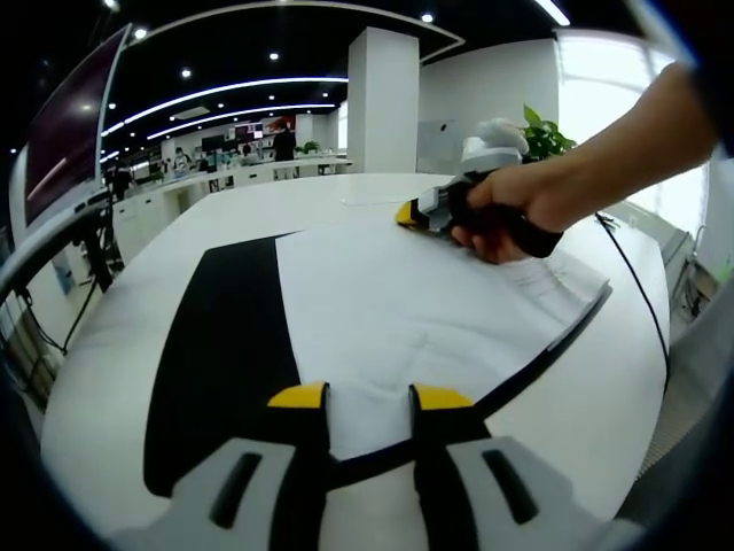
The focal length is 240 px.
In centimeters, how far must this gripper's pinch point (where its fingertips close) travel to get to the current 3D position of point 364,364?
2.3

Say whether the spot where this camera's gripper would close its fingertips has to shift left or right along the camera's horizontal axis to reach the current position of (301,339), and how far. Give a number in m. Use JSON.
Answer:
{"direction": "left", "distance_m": 0.050}

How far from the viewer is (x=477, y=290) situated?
0.638ft

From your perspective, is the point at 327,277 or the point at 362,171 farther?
the point at 362,171

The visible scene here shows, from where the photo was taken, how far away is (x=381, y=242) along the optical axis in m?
0.288

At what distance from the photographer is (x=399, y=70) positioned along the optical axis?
6.999 feet

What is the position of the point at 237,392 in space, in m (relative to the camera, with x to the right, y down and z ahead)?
(-0.077, 0.068, 0.114)

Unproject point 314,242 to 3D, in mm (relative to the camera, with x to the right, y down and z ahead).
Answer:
(-70, -41, 298)

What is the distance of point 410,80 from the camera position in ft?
7.372

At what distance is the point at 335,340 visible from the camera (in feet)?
0.506

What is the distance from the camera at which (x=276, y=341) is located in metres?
0.153

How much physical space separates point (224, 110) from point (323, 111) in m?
2.838

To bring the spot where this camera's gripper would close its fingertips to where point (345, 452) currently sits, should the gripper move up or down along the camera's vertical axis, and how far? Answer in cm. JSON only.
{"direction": "down", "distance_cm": 2.3}

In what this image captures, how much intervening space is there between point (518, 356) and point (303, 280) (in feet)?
0.622

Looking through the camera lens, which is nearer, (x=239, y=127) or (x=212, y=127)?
(x=239, y=127)

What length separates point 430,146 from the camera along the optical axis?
3.154m

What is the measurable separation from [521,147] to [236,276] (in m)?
0.344

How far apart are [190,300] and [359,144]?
2898mm

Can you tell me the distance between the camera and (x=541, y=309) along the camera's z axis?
0.166 m

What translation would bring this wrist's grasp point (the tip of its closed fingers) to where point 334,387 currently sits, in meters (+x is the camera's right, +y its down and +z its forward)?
(-0.023, 0.003, 0.007)

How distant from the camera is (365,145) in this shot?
251.1 centimetres

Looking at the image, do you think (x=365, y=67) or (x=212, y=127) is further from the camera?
(x=212, y=127)

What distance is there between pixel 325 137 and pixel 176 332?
7.174m

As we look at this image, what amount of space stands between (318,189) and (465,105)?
3.110 meters

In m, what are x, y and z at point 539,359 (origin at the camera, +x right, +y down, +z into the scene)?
(0.120, 0.060, 0.133)

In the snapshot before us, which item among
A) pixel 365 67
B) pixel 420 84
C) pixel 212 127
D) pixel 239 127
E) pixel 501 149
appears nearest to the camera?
pixel 501 149

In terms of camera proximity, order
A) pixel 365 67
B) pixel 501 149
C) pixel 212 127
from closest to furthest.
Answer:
pixel 501 149 < pixel 365 67 < pixel 212 127
